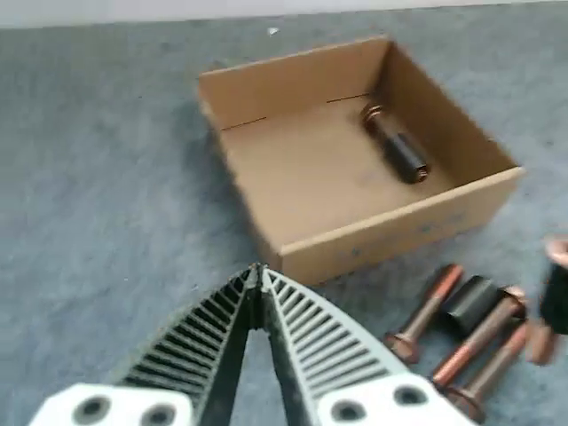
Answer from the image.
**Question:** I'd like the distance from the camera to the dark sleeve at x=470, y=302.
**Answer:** 0.217 metres.

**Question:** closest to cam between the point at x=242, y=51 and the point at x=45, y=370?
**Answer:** The point at x=45, y=370.

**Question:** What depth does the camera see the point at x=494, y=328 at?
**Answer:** 0.214 metres.

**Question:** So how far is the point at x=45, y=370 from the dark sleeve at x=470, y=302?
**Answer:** 0.228 metres.

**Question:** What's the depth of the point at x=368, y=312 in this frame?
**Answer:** 0.228 metres.

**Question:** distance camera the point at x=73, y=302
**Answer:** 0.232 metres.

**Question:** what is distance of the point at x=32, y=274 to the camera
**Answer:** 0.243 metres.

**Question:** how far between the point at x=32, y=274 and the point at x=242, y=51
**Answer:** 0.263 metres.

